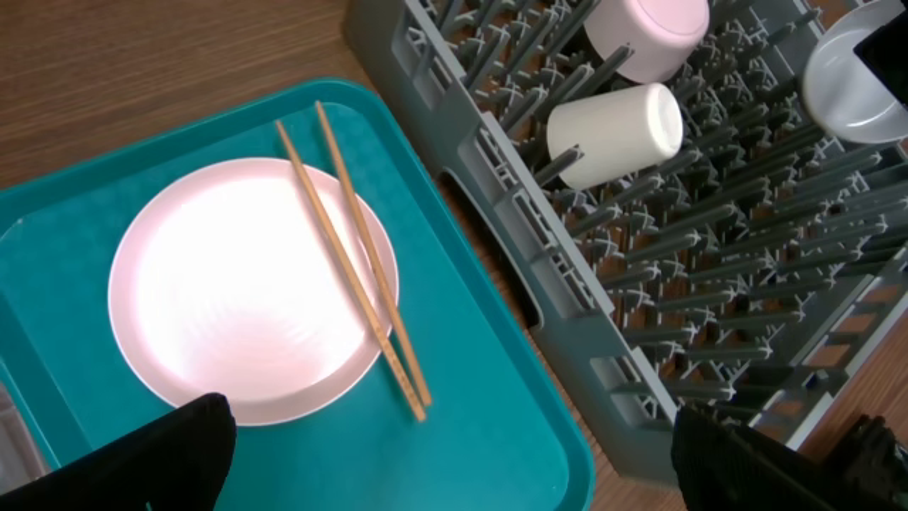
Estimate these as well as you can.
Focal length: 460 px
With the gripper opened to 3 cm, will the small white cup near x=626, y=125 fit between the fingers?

no

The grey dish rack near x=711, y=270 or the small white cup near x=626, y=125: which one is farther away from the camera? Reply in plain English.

Measured from the camera, the farther of the grey dish rack near x=711, y=270 and the small white cup near x=626, y=125 is the grey dish rack.

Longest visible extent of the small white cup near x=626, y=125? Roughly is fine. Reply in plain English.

The true length of the small white cup near x=626, y=125, not its pixel size, is 10 cm.

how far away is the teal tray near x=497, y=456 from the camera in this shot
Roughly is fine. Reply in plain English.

In camera coordinates, the teal tray near x=497, y=456 has a depth of 36 cm.

